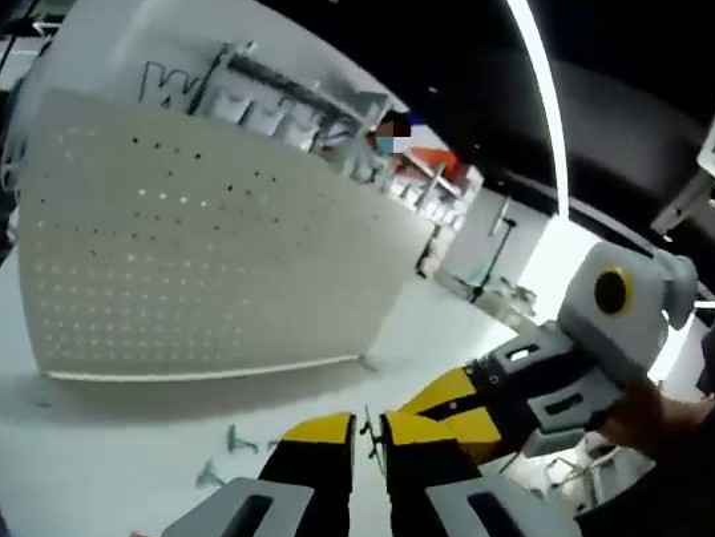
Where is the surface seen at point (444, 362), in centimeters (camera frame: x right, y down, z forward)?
(28.4, 30.5, 85.8)

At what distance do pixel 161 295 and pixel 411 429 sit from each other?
34.6 cm

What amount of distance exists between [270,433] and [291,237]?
297mm

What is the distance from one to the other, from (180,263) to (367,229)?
12.10 inches

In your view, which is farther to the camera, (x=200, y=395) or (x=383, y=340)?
(x=383, y=340)

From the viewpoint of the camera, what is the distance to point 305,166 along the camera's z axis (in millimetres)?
354

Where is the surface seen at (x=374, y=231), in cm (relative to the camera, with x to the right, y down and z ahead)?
(2.9, -6.5, 50.2)

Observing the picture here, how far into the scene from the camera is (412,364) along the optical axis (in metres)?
0.76

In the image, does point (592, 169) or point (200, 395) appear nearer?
point (200, 395)

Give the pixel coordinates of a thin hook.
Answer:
(370, 424)

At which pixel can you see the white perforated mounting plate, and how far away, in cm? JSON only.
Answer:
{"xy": [202, 262], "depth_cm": 32.2}

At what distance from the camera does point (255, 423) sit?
1.202ft

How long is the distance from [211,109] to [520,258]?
17.282 ft

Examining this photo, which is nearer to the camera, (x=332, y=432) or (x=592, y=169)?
(x=332, y=432)

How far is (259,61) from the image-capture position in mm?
1651

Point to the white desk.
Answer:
(81, 473)

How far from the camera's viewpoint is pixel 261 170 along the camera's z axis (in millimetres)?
318

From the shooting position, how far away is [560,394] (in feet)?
0.35

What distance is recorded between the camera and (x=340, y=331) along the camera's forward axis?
584mm

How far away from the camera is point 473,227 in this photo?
5.21m
